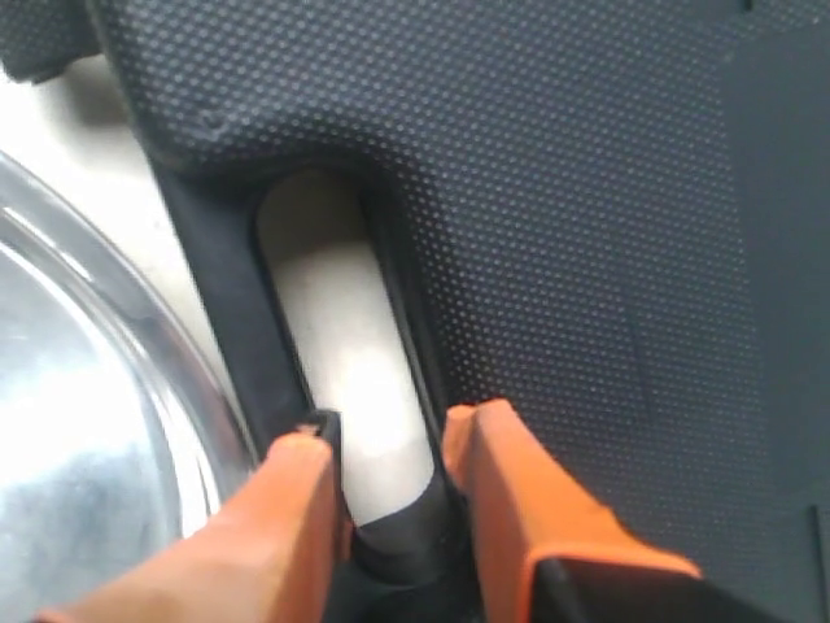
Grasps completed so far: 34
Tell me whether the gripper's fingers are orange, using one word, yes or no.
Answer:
Yes
Please say distance from gripper finger tip until the case at pixel (x=584, y=195).
Answer:
61 mm
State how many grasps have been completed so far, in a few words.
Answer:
34 grasps
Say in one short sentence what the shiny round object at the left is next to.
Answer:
The shiny round object is next to the black textured case.
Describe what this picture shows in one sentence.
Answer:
Two orange gripper fingers reach toward the handle of a black, dotted-texture plastic case lying on a pale surface, with a shiny round metallic object at the left.
